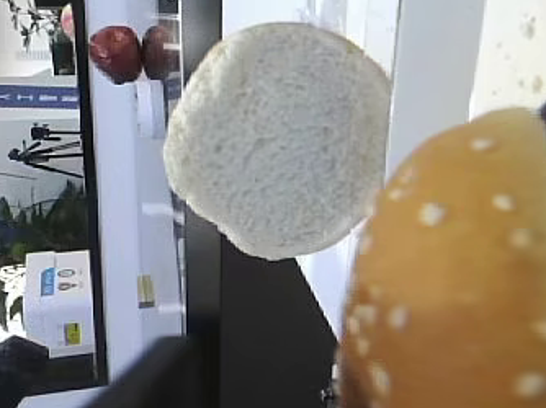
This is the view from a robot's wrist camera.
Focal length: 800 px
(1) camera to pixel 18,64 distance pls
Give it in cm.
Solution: 516.8 centimetres
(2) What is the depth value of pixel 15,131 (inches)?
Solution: 188.3 inches
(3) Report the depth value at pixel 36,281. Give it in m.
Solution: 2.097 metres
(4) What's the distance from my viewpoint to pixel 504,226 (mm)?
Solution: 93 millimetres
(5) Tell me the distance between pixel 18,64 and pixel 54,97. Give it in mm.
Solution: 398 millimetres
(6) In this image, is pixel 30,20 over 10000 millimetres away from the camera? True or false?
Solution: false
